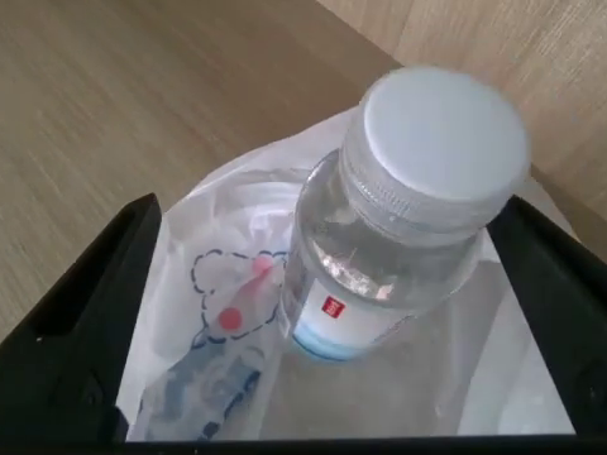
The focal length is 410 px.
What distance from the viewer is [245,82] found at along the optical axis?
13.21 inches

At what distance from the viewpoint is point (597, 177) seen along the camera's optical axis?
0.316 m

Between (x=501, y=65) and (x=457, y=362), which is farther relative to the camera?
(x=501, y=65)

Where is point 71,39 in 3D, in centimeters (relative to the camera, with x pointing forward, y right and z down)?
(33.8, -19.7, -15.9)

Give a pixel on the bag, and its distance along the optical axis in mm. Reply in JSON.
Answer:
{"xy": [206, 316], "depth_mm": 219}

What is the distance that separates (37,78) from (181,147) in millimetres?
135

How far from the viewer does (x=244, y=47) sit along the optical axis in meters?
0.355

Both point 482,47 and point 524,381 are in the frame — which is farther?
point 482,47

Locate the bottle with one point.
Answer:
[402,215]

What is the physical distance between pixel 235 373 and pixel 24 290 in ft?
0.456

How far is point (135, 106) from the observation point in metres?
0.313

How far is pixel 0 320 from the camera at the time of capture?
233 mm

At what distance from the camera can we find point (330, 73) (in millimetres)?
351

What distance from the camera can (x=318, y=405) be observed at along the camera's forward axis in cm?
23.3

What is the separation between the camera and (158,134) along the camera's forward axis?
30.3 cm

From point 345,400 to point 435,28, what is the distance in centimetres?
28.3

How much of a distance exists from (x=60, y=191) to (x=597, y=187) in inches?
15.45

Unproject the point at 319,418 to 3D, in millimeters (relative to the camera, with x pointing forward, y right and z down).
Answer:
(230, 8, 107)

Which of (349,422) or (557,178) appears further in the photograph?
(557,178)
